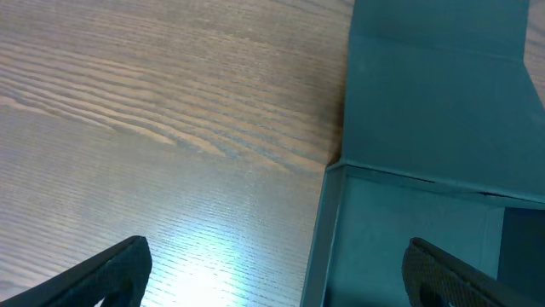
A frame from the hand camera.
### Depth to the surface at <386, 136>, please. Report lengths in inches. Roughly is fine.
10

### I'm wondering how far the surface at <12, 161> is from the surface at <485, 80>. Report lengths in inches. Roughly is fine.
21

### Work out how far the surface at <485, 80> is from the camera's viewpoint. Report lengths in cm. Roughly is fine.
30

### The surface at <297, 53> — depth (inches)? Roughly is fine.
13

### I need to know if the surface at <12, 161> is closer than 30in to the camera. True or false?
true

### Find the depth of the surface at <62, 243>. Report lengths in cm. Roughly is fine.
31

